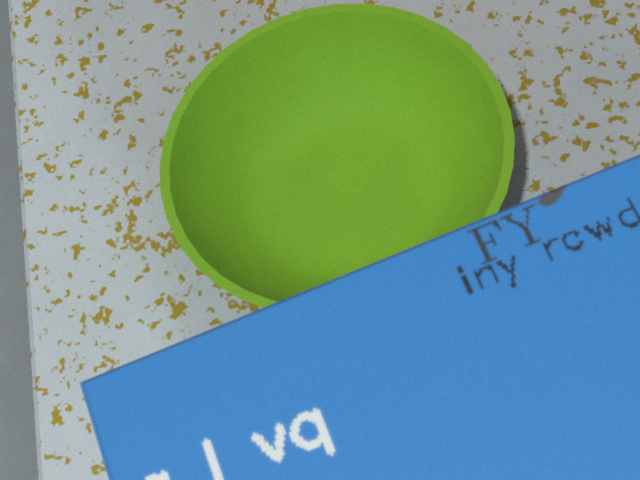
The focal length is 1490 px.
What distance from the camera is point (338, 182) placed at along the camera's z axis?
1.493ft

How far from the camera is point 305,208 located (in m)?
0.453

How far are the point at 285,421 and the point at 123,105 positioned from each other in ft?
1.004

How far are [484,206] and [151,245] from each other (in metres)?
0.107

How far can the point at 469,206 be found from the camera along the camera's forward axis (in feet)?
1.418

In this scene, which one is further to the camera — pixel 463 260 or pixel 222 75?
pixel 222 75

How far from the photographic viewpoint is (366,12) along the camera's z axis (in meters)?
0.451

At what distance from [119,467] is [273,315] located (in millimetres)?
29

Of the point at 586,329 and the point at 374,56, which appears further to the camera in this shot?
the point at 374,56

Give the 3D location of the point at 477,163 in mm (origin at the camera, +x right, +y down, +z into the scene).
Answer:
(46, -22, 437)

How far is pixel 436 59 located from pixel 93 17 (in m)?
0.128

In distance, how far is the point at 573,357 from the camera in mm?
192

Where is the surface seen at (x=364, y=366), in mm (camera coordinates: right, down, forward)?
(6, 17, 196)

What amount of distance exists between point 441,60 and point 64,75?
132 millimetres

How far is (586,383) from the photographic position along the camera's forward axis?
0.623ft

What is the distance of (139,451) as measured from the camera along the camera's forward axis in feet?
0.644

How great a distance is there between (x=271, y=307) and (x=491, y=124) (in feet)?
0.789

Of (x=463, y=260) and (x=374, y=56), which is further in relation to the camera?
(x=374, y=56)

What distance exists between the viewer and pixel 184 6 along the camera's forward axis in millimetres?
501

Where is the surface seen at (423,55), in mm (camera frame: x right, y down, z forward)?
(31, -56, 450)

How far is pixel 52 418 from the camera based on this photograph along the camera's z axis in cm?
44.1
